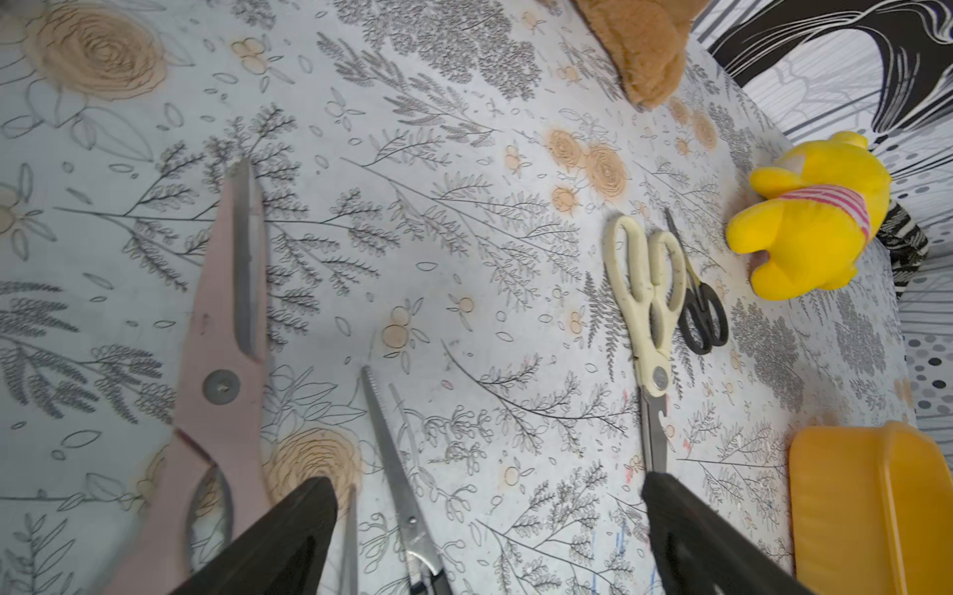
Relative to the end effector, the pale pink scissors located at (x=216, y=420) falls on the left.
Relative to the end effector, the dark blue scissors located at (x=703, y=308) falls on the right.
Relative to the end effector, the brown teddy located at (x=640, y=29) falls on the right.
The along-axis distance from the fingertips to the dark blue scissors located at (x=703, y=308) works out to 7.3 in.
Along where the gripper points, the separation between its tips and the pale pink scissors located at (x=216, y=420) is 1.1 in.
To be level with the brown teddy located at (x=640, y=29), the gripper must still advance 10.1 in.
Looking through the wrist camera, the vertical separation between the gripper's forward line and the brown teddy located at (x=640, y=29) is 5.7 in up.
